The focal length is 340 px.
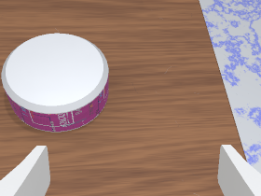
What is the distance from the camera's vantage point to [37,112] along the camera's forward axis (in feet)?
0.849

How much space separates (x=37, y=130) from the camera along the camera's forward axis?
0.934 feet

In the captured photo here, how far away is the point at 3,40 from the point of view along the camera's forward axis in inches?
13.50

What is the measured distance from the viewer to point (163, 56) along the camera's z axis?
13.48 inches

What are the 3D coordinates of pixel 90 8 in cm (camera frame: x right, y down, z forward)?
(-4.2, -9.5, 37.8)

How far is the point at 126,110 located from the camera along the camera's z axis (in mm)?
301

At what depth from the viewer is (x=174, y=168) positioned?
270 mm

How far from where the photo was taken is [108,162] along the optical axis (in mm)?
270

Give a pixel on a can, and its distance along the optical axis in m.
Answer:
(56,81), 0.271 m

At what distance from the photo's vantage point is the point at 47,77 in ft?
0.896
